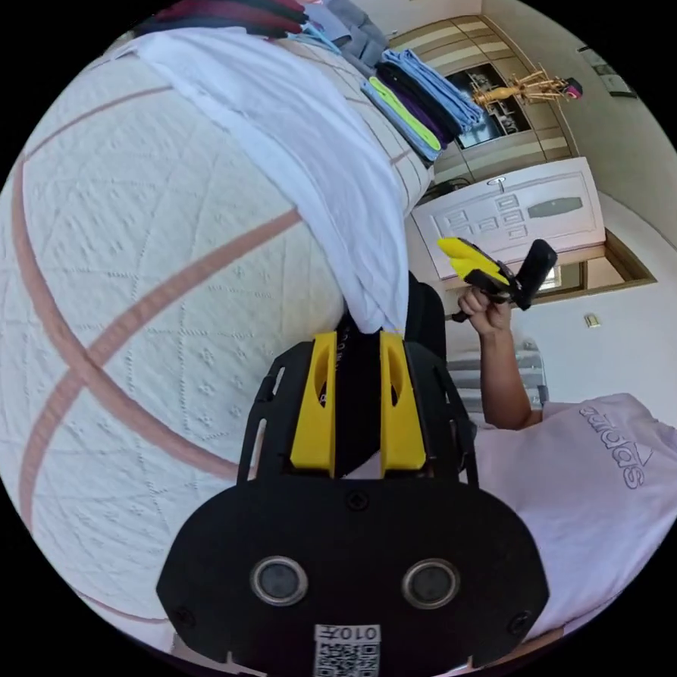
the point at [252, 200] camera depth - 0.125m
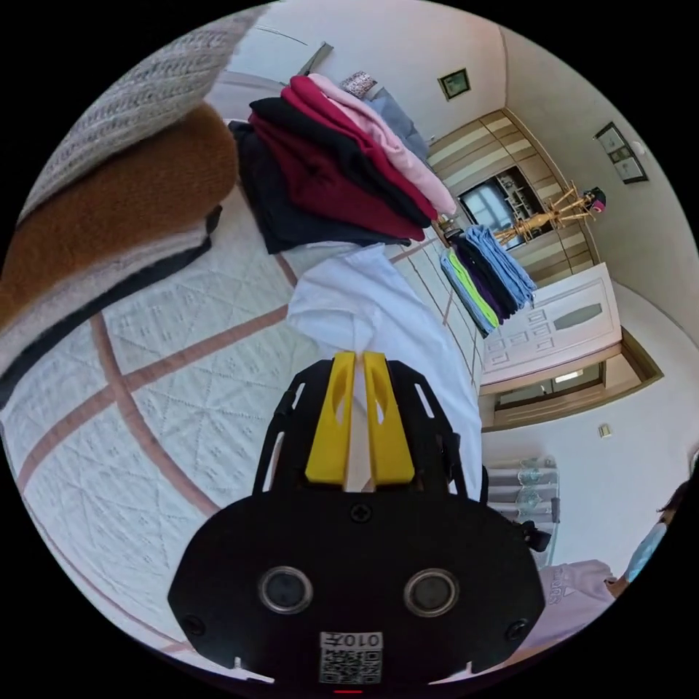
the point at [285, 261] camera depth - 0.204m
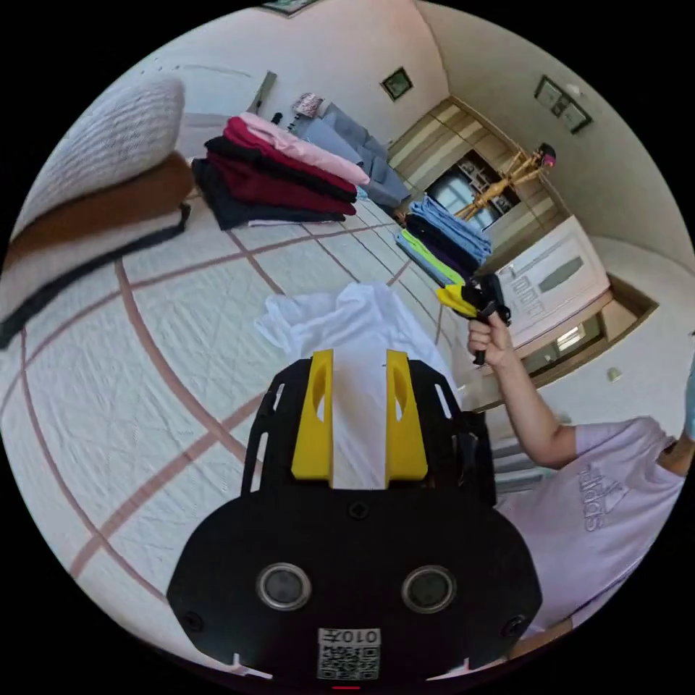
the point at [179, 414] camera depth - 0.137m
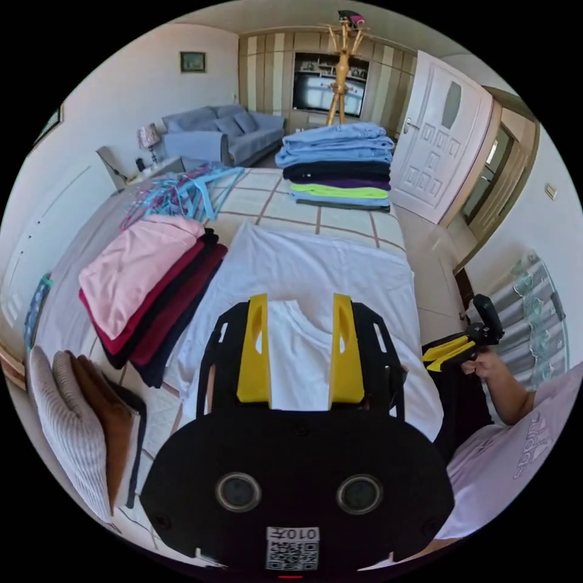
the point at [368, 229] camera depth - 0.510m
